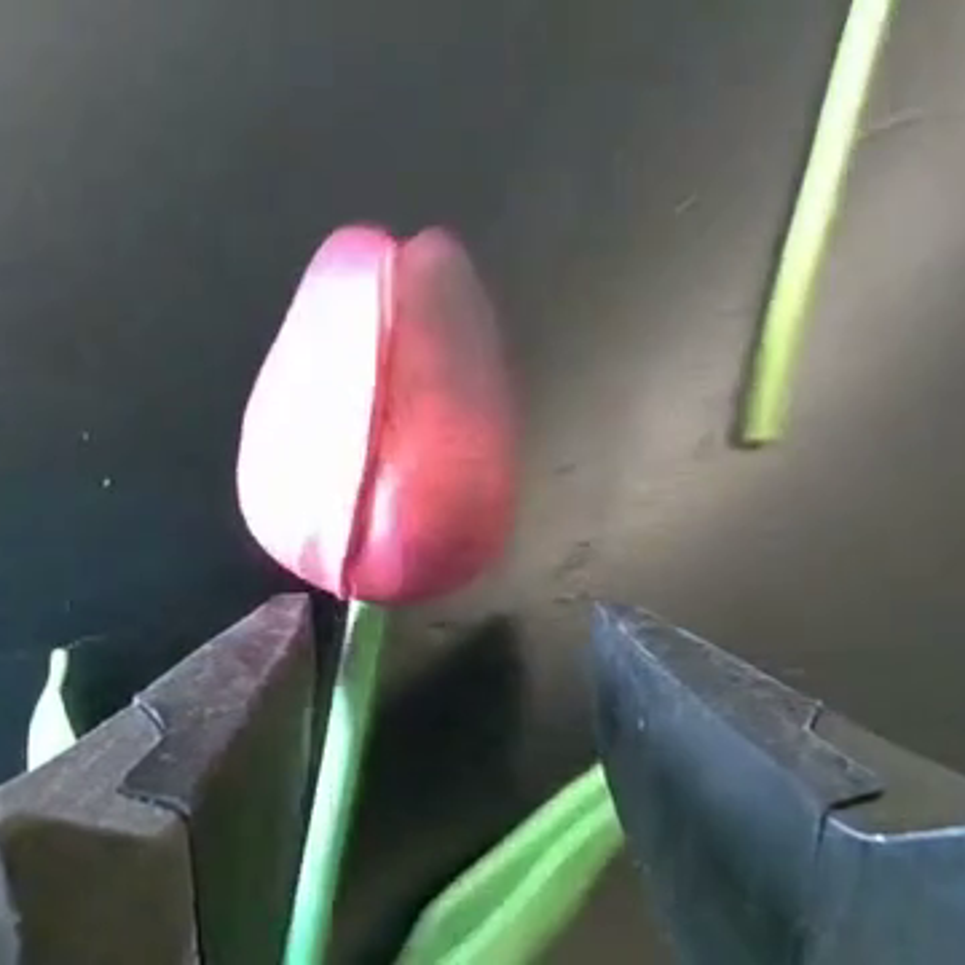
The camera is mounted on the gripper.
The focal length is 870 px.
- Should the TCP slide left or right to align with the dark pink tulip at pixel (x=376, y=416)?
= left
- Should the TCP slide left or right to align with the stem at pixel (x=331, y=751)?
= left
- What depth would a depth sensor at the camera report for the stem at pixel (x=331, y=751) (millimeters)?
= 115
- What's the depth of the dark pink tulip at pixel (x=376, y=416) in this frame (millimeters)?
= 91
